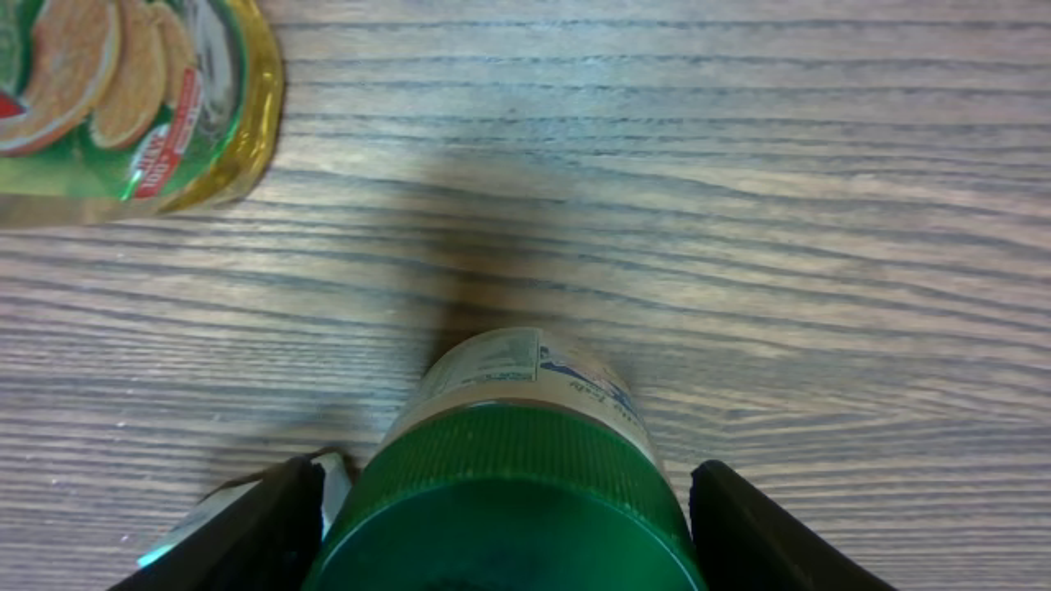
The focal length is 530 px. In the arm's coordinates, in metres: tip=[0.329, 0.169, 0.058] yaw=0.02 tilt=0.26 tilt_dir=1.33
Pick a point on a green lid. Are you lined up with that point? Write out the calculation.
Green lid: pixel (509, 501)
Where the gripper would land: (519, 488)
Offset right in the image ~ -0.003 m
Offset up in the image ~ 0.012 m, ignoring height (the point only appears below the landing spot because of the viewpoint)
Image right, in the arm's axes = (cos(yaw), sin(yaw)) = (cos(0.02), sin(0.02)) = (1.000, 0.020)
Image up, in the arm's axes = (-sin(yaw), cos(yaw)) = (-0.020, 1.000)
Move = offset right * image right + offset up * image up = -0.003 * (1.000, 0.020) + 0.012 * (-0.020, 1.000) = (-0.003, 0.012) m
New position = tip + move = (0.329, 0.169) + (-0.003, 0.012) = (0.326, 0.181) m
Distance to move = sqrt((-0.003)**2 + 0.012**2) = 0.012 m
Lined up (within 0.02 m)? 0.012 < 0.02, so yes
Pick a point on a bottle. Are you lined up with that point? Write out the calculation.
Bottle: pixel (143, 79)
Where the gripper would land: (519, 488)
Offset right in the image ~ -0.065 m
Offset up in the image ~ 0.071 m
Image right, in the arm's axes = (cos(yaw), sin(yaw)) = (cos(0.02), sin(0.02)) = (1.000, 0.020)
Image up, in the arm's axes = (-sin(yaw), cos(yaw)) = (-0.020, 1.000)
Move = offset right * image right + offset up * image up = -0.065 * (1.000, 0.020) + 0.071 * (-0.020, 1.000) = (-0.066, 0.070) m
New position = tip + move = (0.329, 0.169) + (-0.066, 0.070) = (0.263, 0.239) m
Distance to move = sqrt((-0.066)**2 + 0.070**2) = 0.096 m
Lined up (within 0.02 m)? 0.096 >= 0.02, so no
